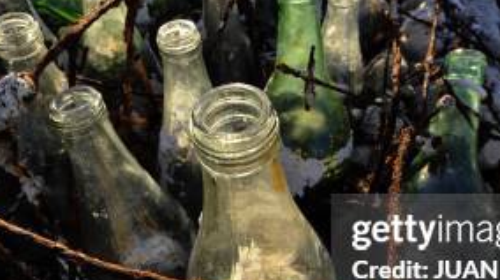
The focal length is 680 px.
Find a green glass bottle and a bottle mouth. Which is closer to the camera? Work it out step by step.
Green glass bottle: pixel (291, 94), depth ≈ 48.0 cm
Bottle mouth: pixel (233, 125), depth ≈ 29.3 cm
Comparison: 29.3 < 48.0
Closer: bottle mouth
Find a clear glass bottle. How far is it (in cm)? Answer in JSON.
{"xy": [256, 261], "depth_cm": 34.7}
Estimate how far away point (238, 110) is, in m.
0.29
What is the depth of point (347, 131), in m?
0.49
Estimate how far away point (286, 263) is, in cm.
35.1
